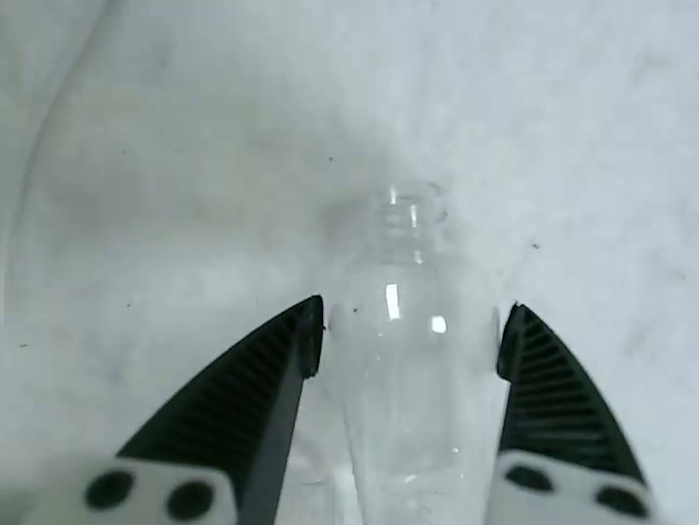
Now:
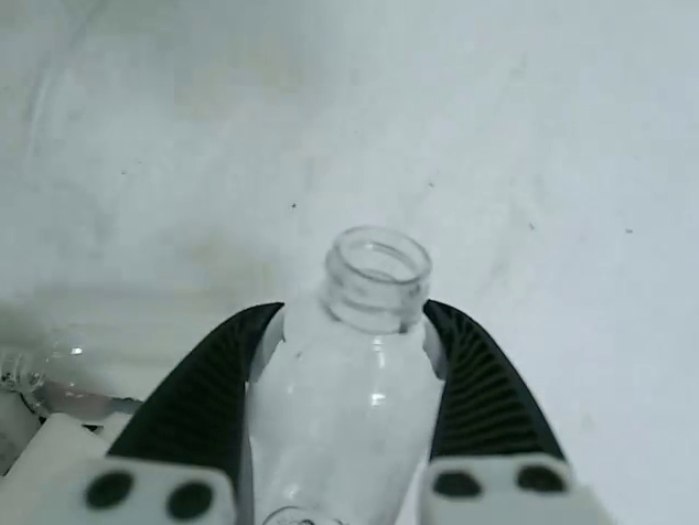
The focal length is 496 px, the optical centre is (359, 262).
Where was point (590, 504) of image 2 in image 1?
on the gripper
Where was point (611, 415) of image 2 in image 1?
out of view
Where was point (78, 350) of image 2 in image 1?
hidden
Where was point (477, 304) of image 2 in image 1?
[613, 364]
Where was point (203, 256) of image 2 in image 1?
hidden
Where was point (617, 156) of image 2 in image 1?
out of view
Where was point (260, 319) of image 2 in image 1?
on the gripper
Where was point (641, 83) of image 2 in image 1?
out of view
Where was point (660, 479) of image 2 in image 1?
out of view
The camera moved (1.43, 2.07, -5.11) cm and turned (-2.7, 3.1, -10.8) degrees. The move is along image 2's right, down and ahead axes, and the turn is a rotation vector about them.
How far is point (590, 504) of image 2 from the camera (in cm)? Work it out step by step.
Match in image 1: it moves with the camera, so can't triangulate
Depth ≈ 7.3 cm
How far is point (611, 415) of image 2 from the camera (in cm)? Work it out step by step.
Match in image 1: out of view, so can't triangulate
Depth ≈ 24.1 cm
